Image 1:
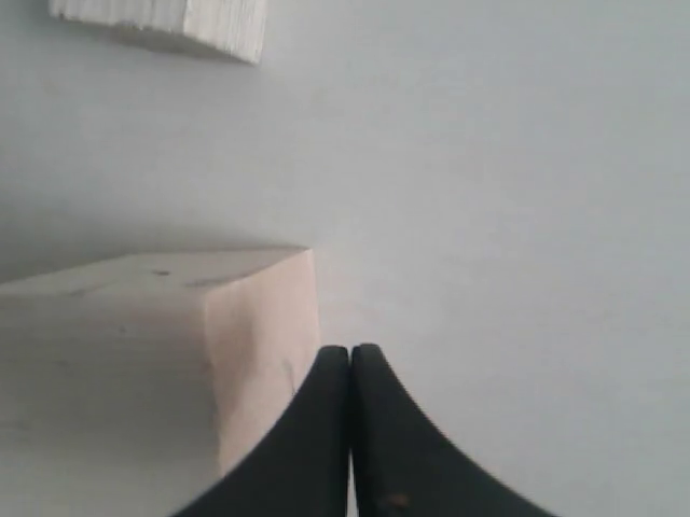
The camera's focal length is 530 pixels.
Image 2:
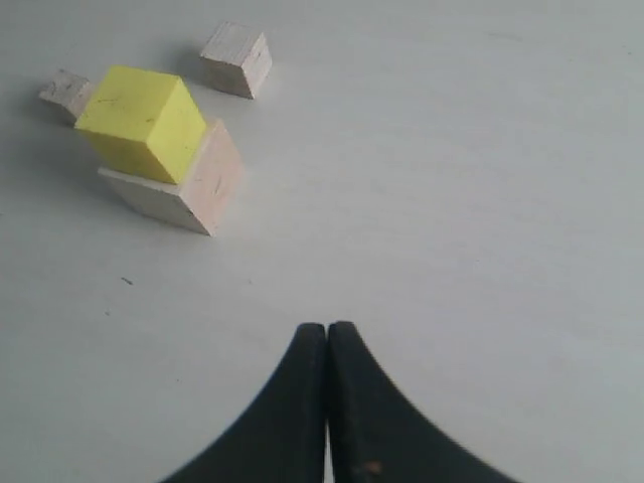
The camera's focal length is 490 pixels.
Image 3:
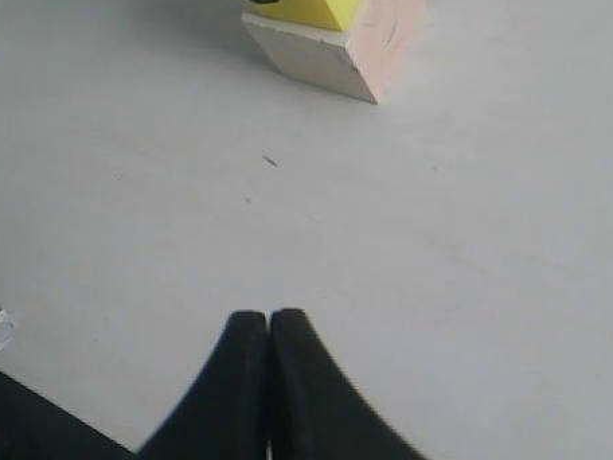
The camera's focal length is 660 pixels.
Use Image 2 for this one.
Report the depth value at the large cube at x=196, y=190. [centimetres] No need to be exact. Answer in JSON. {"answer_cm": 42}
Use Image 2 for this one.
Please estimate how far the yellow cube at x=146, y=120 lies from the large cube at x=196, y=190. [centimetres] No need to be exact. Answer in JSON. {"answer_cm": 8}
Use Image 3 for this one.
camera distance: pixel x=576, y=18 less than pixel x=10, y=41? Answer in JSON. {"answer": true}
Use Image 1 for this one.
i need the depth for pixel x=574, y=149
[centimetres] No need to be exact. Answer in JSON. {"answer_cm": 17}
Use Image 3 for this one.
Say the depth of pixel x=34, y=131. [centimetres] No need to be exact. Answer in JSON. {"answer_cm": 56}
